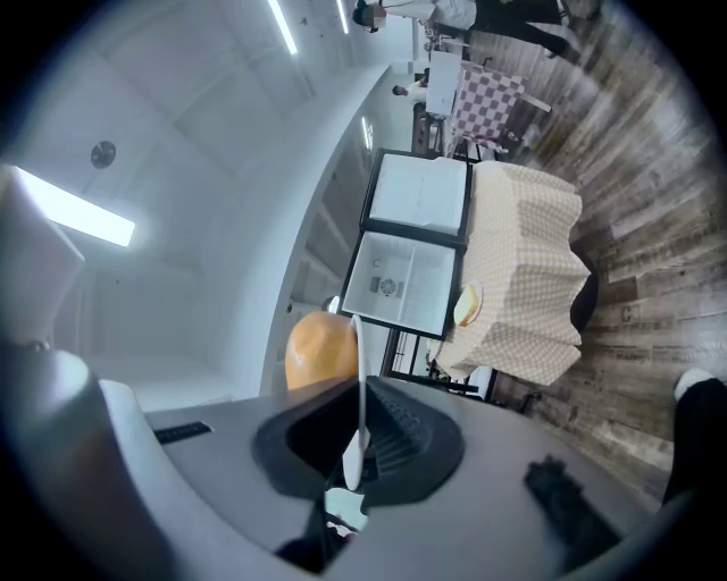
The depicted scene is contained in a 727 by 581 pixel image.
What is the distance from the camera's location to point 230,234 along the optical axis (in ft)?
6.317

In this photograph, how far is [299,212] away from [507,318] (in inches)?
79.54

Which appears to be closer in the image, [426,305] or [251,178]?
[426,305]

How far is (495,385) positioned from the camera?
47.57 inches

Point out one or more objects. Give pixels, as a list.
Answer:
- orange food (319,350)

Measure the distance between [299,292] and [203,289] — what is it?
2368mm

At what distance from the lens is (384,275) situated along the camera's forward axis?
0.918 metres

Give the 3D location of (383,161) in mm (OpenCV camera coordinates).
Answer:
(89, -596, 695)

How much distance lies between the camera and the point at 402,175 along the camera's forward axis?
677 millimetres

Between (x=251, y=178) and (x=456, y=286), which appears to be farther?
(x=251, y=178)

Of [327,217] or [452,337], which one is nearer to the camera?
[452,337]

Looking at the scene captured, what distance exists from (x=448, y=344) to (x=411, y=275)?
39.7 centimetres

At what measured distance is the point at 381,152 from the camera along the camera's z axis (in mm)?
692

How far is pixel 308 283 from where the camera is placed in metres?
4.376

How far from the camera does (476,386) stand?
1313 mm

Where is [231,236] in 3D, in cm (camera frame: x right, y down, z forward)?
(-178.6, -70.0, 191.3)

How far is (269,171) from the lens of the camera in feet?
6.758

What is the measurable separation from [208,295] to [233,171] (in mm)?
1863
